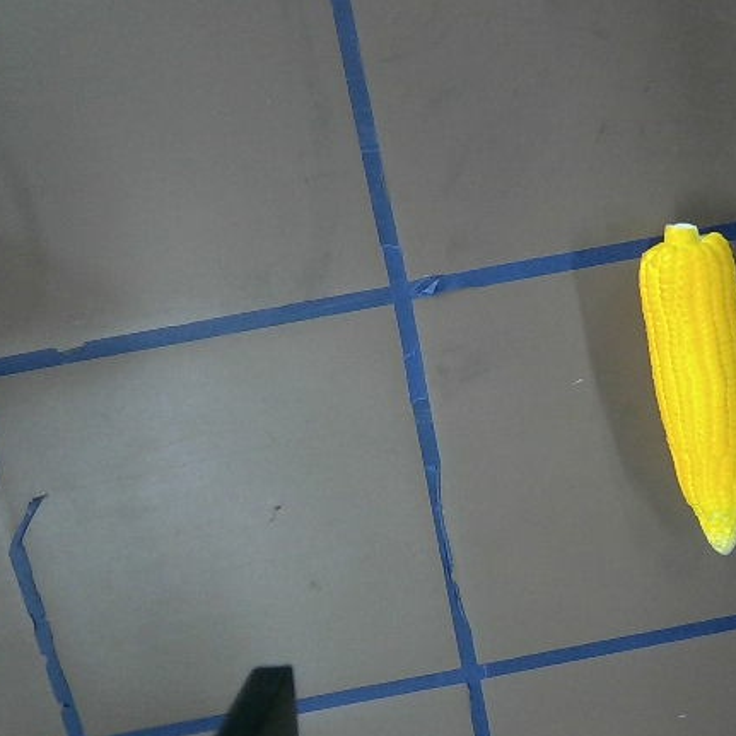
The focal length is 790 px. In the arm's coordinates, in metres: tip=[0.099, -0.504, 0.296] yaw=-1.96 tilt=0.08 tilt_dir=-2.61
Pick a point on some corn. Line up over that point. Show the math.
Corn: at (687, 274)
Where the gripper would land: (463, 415)
Error right in the picture ≈ 0.115 m
Error up in the picture ≈ 0.078 m
Picture right, in the arm's axes = (cos(yaw), sin(yaw)) = (cos(-1.96), sin(-1.96)) = (-0.379, -0.925)
Picture up, in the arm's axes = (-sin(yaw), cos(yaw)) = (0.925, -0.379)
Move = error right · picture right + error up · picture up = 0.115 · (-0.379, -0.925) + 0.078 · (0.925, -0.379) = (0.029, -0.136) m
Target = tip + move = (0.099, -0.504) + (0.029, -0.136) = (0.128, -0.640) m
Distance to move = √(0.029² + (-0.136)²) = 0.139 m
Lined up already (within 0.02 m)? 0.139 ≥ 0.02, so no
